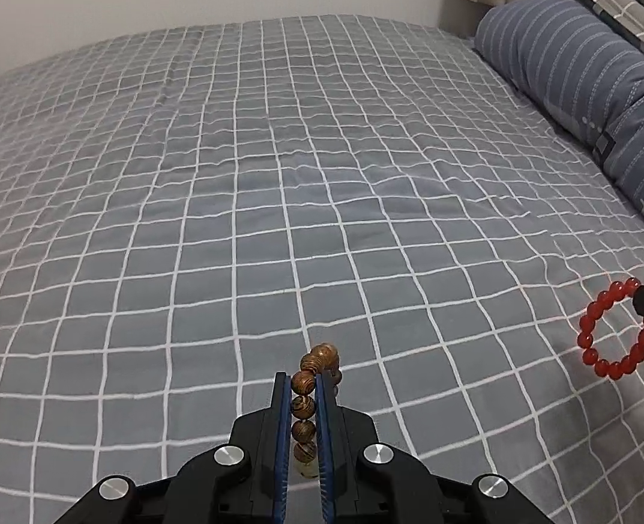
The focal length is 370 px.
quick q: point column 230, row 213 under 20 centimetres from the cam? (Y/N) N
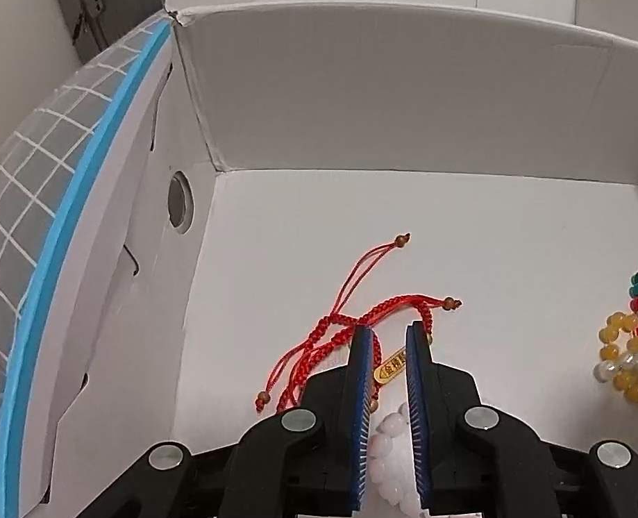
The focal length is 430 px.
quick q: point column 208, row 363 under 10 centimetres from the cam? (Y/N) N
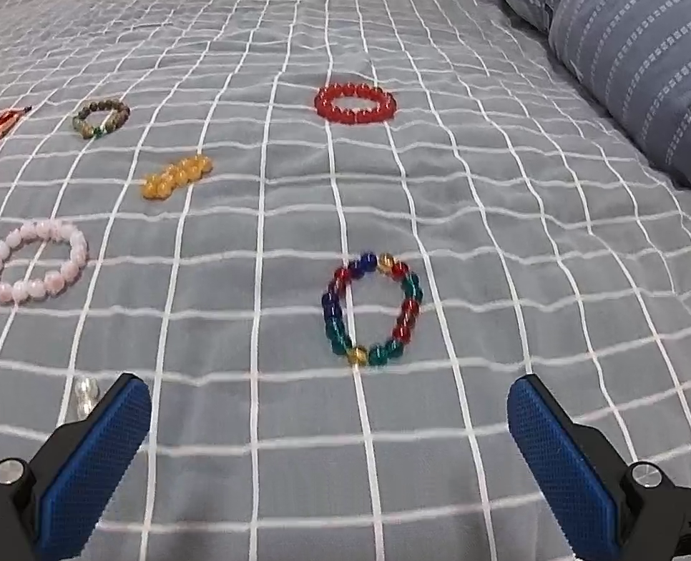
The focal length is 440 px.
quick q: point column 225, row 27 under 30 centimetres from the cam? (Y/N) N
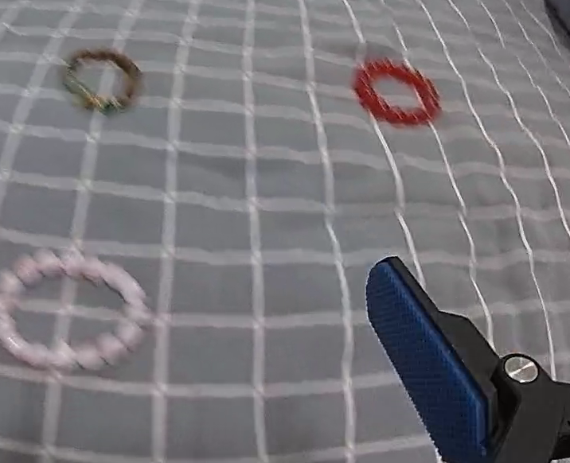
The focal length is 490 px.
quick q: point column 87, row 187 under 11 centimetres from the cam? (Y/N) N
